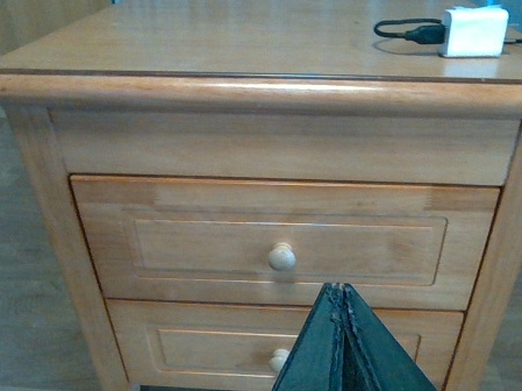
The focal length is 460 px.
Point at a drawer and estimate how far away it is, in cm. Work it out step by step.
Position in the image: (169, 240)
Endpoints: (88, 237), (483, 249)
Span in pixels = √((483 − 88)² + (249 − 237)²) = 395 px
Real span ≈ 37.2 cm
Depth = focal length × real span ÷ span in pixels = 460 × 37.2 ÷ 395 = 43.3 cm
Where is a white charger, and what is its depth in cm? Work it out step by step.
Position in the image: (474, 30)
Endpoints: (445, 31), (505, 31)
Span in pixels = 505 − 445 = 60 px
Real span ≈ 5.1 cm
Depth = focal length × real span ÷ span in pixels = 460 × 5.1 ÷ 60 = 39.1 cm
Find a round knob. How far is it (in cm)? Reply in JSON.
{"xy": [283, 260], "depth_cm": 42.0}
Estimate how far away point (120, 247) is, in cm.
44.4
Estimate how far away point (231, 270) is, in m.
0.453
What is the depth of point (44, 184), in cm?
41.0
